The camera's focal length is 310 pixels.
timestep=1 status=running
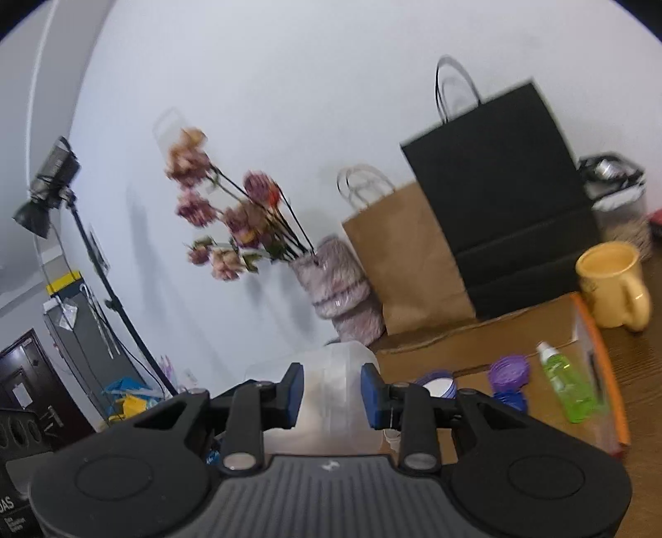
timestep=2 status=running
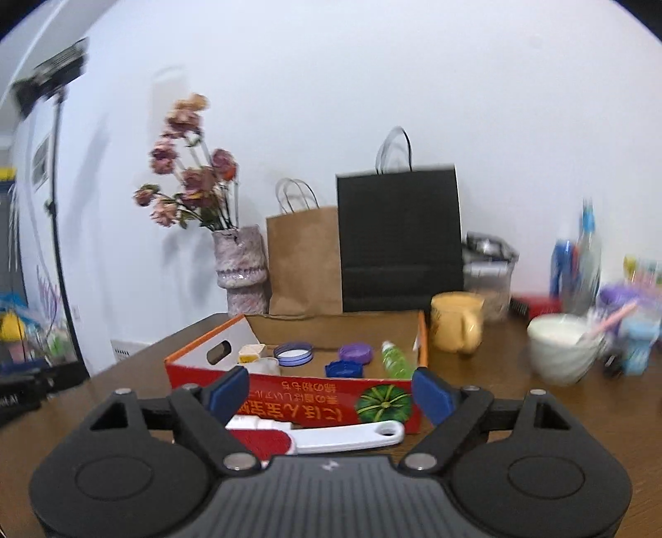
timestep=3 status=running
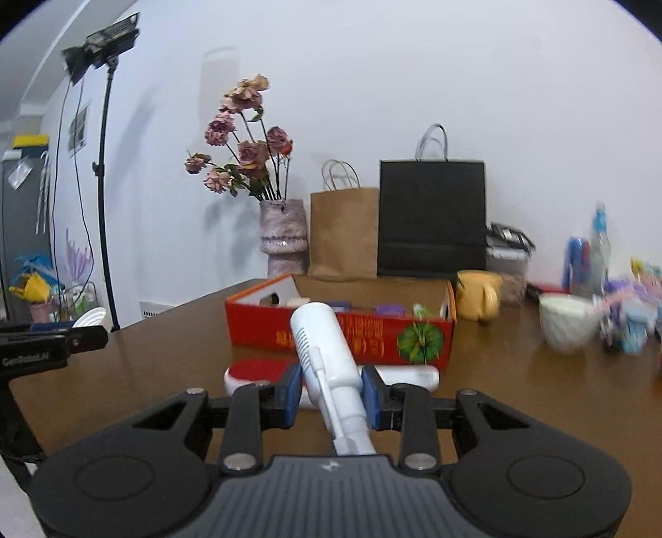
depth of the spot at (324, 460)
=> Measured from the camera, the spot at (324, 460) is 5.7 centimeters away.
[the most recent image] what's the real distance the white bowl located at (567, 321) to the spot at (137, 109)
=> The distance from the white bowl located at (567, 321) to the spot at (137, 109) is 174.3 centimeters.
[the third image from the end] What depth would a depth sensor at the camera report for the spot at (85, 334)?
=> The camera sees the spot at (85, 334) at a depth of 205.8 centimeters.
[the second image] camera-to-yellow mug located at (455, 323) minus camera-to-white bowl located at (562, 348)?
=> The depth gap between the white bowl located at (562, 348) and the farther yellow mug located at (455, 323) is 17.0 centimeters.
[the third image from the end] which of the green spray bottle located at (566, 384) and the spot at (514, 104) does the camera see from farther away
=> Of the green spray bottle located at (566, 384) and the spot at (514, 104), the camera is farther from the spot at (514, 104).
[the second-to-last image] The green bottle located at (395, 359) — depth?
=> In camera coordinates, the green bottle located at (395, 359) has a depth of 41.2 centimeters.
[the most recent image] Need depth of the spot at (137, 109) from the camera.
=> From the look of it, the spot at (137, 109) is 105.1 centimeters from the camera.
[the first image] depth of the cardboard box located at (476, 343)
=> The depth of the cardboard box located at (476, 343) is 36.5 centimeters.
